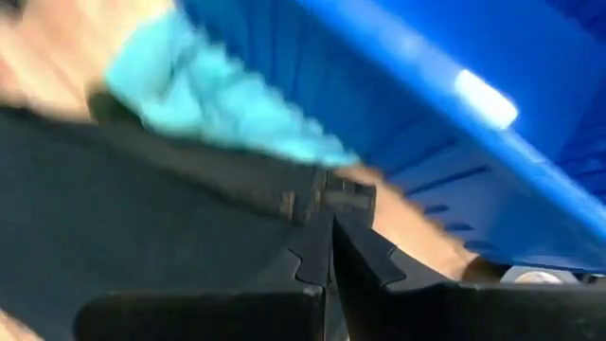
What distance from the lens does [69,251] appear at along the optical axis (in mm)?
376

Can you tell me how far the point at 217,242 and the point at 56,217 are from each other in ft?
0.677

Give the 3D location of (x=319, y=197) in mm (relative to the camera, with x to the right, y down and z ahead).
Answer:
(20, 32, 380)

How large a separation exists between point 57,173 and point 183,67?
211 millimetres

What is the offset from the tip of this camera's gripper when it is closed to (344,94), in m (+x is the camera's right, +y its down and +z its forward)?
(0.028, -0.091, 0.178)

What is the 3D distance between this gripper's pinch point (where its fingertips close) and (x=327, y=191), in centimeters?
27.1

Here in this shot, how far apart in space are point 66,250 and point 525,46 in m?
0.700

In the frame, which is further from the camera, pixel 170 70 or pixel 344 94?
pixel 170 70

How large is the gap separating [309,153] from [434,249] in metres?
0.216

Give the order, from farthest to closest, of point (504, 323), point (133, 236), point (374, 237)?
point (133, 236)
point (374, 237)
point (504, 323)

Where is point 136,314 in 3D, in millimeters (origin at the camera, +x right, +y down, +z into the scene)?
(-18, 16, 34)

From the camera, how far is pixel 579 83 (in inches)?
17.93

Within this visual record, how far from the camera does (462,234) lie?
390mm

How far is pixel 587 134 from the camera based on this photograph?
0.412 m

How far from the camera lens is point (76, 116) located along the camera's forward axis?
16.83 inches

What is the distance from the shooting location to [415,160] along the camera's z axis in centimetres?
30.6

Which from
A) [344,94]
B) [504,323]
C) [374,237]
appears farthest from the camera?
[344,94]

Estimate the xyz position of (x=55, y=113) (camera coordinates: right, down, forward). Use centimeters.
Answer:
(-35.2, -8.3, 43.1)

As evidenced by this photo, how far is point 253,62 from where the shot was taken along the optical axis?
0.370 metres

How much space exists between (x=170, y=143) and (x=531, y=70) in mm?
532

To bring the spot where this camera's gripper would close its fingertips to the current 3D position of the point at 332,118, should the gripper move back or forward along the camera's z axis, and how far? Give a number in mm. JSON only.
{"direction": "forward", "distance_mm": 242}

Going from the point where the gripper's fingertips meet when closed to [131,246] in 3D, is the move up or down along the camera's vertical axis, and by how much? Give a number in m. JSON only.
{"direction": "down", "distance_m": 0.074}

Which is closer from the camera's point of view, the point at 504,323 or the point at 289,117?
the point at 504,323

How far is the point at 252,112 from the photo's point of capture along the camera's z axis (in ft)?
1.290

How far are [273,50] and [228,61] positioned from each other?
0.376 ft

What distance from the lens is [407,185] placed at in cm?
38.2

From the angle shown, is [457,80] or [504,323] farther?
[457,80]
